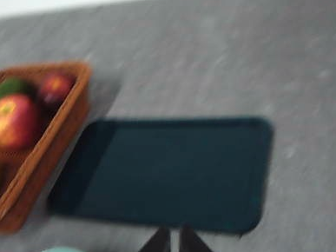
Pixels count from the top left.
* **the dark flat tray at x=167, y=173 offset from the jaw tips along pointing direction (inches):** 13
